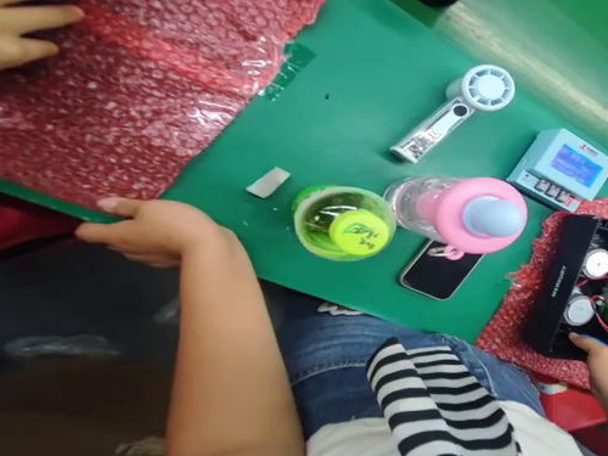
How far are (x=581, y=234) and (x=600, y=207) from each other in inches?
3.62

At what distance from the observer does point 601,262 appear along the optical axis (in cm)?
40.3

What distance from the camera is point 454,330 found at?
0.455 metres

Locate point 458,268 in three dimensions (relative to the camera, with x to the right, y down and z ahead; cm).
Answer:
(18.0, 6.7, 43.5)

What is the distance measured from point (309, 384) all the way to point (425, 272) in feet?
0.587

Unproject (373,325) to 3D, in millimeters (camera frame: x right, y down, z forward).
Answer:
(76, 140, 428)

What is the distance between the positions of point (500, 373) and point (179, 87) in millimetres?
495

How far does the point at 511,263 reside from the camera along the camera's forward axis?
443 mm

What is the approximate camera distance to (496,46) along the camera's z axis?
1.296 feet

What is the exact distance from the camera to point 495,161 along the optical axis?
41.5cm

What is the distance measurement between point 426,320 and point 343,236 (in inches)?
11.93

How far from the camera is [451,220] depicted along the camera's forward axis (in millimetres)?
258

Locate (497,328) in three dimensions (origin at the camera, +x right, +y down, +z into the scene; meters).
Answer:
(0.244, 0.176, 0.463)

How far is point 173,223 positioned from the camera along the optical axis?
1.191 feet

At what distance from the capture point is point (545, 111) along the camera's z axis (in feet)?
1.316

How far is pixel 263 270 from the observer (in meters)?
0.431
